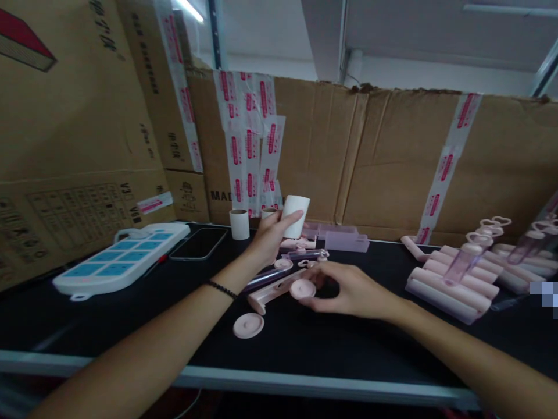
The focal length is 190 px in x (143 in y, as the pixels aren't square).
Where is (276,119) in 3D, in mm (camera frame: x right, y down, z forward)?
(-2, -271, 447)

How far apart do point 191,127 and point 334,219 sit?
46.3 cm

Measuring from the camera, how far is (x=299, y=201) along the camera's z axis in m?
0.35

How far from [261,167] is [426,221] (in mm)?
508

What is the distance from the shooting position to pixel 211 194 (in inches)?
23.45

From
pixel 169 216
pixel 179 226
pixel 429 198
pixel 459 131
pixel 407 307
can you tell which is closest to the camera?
pixel 407 307

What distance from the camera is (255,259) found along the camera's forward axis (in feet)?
0.95

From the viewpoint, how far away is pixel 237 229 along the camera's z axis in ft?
1.76

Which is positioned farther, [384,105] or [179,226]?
[179,226]

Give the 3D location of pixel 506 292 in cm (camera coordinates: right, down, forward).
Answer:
(47.5, 23.4, 29.9)

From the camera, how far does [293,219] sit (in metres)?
0.32

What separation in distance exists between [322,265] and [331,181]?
1.018ft

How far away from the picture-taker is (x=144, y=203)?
56.3 centimetres

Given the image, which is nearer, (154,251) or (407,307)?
(407,307)

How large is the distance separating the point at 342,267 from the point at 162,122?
22.94 inches

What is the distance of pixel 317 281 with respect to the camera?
0.31 m

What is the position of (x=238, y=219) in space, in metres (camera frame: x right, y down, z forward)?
(-0.098, 0.035, 0.525)

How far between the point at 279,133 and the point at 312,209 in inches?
10.51

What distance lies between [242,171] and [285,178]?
11.3 centimetres

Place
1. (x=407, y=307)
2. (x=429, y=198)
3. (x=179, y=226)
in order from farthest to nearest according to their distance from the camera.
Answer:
(x=179, y=226) → (x=429, y=198) → (x=407, y=307)

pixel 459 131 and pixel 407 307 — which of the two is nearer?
pixel 407 307

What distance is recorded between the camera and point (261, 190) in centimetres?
54.6

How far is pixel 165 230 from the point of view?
0.54 meters
